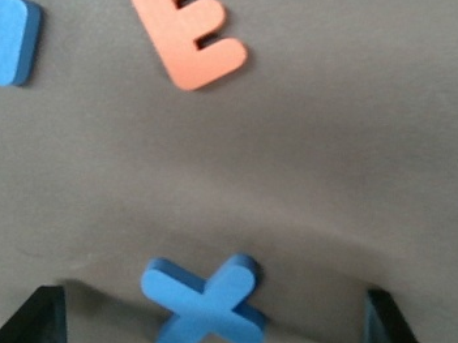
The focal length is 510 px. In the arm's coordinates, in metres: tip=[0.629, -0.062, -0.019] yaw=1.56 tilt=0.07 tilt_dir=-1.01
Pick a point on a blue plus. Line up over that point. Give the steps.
Blue plus: at (209, 307)
Going straight down, the gripper lands at: (215, 314)
Offset right in the image ≈ 0.002 m
Offset up in the image ≈ 0.014 m
Image right, in the arm's axes = (cos(yaw), sin(yaw)) = (cos(1.56), sin(1.56)) = (0.011, 1.000)
Image up, in the arm's axes = (-sin(yaw), cos(yaw)) = (-1.000, 0.011)
Move = offset right · image right + offset up · image up = 0.002 · (0.011, 1.000) + 0.014 · (-1.000, 0.011) = (-0.014, 0.002) m
New position = tip + move = (0.629, -0.062) + (-0.014, 0.002) = (0.615, -0.060) m
Distance to move = √((-0.014)² + 0.002²) = 0.014 m
Already lined up (within 0.02 m)? 0.014 < 0.02, so yes
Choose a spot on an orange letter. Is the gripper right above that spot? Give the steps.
Orange letter: at (174, 29)
Going straight down, the gripper lands at: (215, 314)
Offset right in the image ≈ -0.005 m
Offset up in the image ≈ 0.090 m
Image right, in the arm's axes = (cos(yaw), sin(yaw)) = (cos(1.56), sin(1.56)) = (0.011, 1.000)
Image up, in the arm's axes = (-sin(yaw), cos(yaw)) = (-1.000, 0.011)
Move = offset right · image right + offset up · image up = -0.005 · (0.011, 1.000) + 0.090 · (-1.000, 0.011) = (-0.090, -0.004) m
New position = tip + move = (0.629, -0.062) + (-0.090, -0.004) = (0.539, -0.066) m
Distance to move = √((-0.090)² + (-0.004)²) = 0.090 m
Lined up (within 0.02 m)? 0.090 ≥ 0.02, so no
